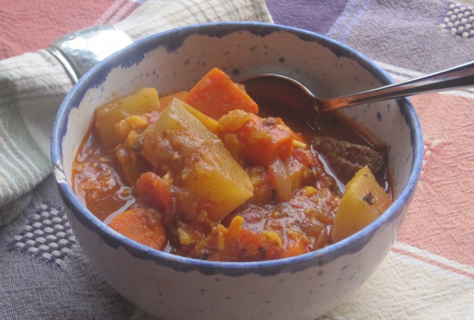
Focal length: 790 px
How far does the camera sit from the potato chunk seen at <196, 162>? (Unit: mm) Reply in plain English.
Answer: 305 mm, roughly.
How far into the scene is the onion piece seen at <280, 180>, counting from the camera? (Unit: mm) Reply in plain English.
Answer: Maybe 317 mm.
Looking at this photo, what's the depth of the beef piece seen at <349, 157>? (Unit: mm) Reply in plain English.
Answer: Around 338 mm.
What's the distance from my viewpoint to the carrot slice seen at <219, 96>? (Unit: mm) Reply in plain English.
Answer: Its depth is about 343 mm.
Distance of the spot at <396, 60> from the lens? (Unit: mm) Reply in plain English.
Answer: I'd estimate 436 mm.
how far away is the spot at <157, 159> from the camera in this shot
(Unit: mm) Reply in plain English.
Answer: Somewhere near 313 mm.
distance camera the spot at <257, 239>
(Unit: mm) Reply in plain English.
Answer: Looks like 292 mm.
What's the z-distance of the spot at <444, 204> from the camera? (Unit: mm) Reply in plain English.
Answer: Somewhere near 360 mm.
